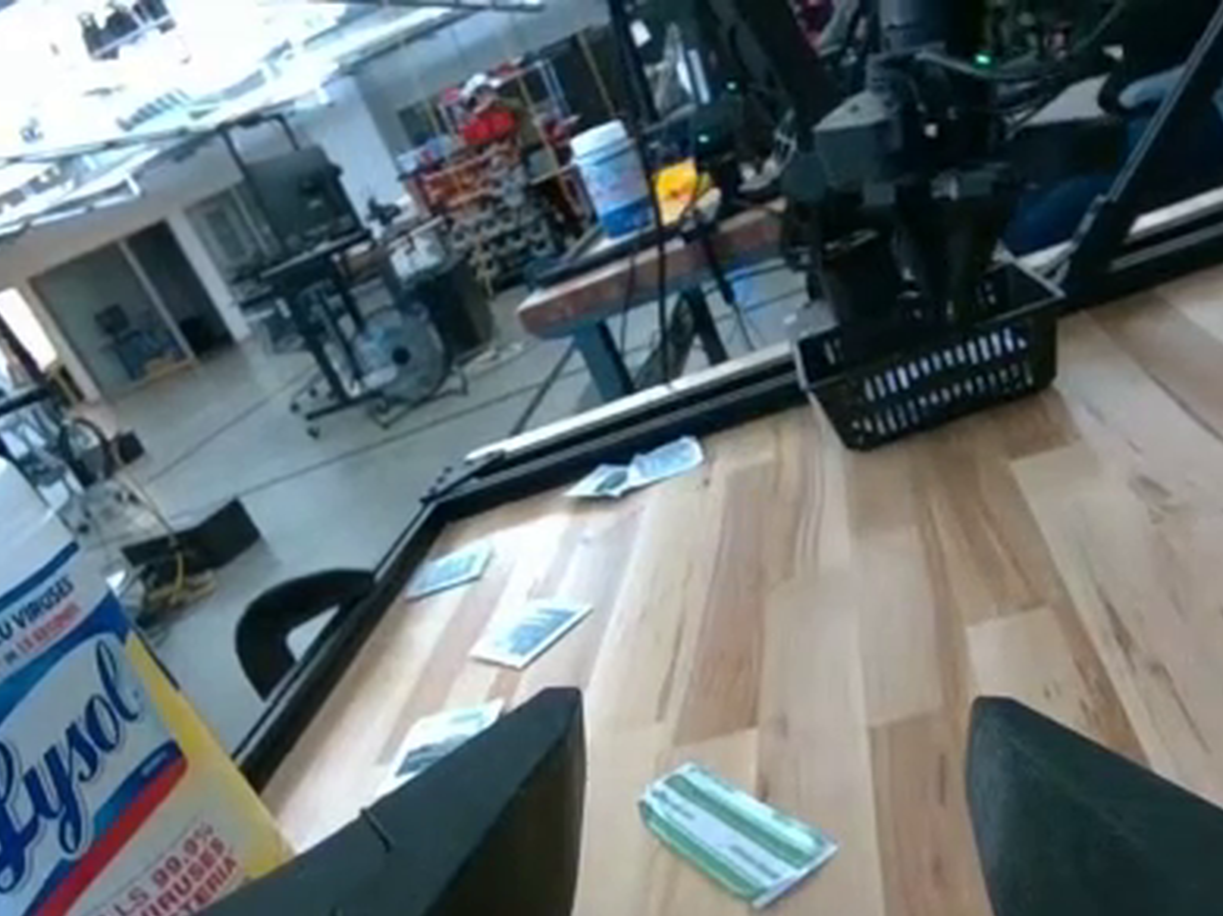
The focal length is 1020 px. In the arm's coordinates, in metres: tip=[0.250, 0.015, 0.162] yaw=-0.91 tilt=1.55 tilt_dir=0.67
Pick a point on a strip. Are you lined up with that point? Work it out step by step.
Strip: pixel (738, 832)
Going straight down, the gripper lands: below the image
Gap right in the image ≈ -0.058 m
Gap up in the image ≈ 0.211 m
Image right, in the arm's axes = (cos(yaw), sin(yaw)) = (cos(-0.91), sin(-0.91)) = (0.614, -0.790)
Image up, in the arm's axes = (-sin(yaw), cos(yaw)) = (0.790, 0.614)
Move = gap right × image right + gap up × image up = -0.058 × (0.614, -0.790) + 0.211 × (0.790, 0.614) = (0.131, 0.175) m
New position = tip + move = (0.250, 0.015) + (0.131, 0.175) = (0.381, 0.190) m
Length of the move = √(0.131² + 0.175²) = 0.219 m
Lined up (within 0.02 m)? 0.219 ≥ 0.02, so no
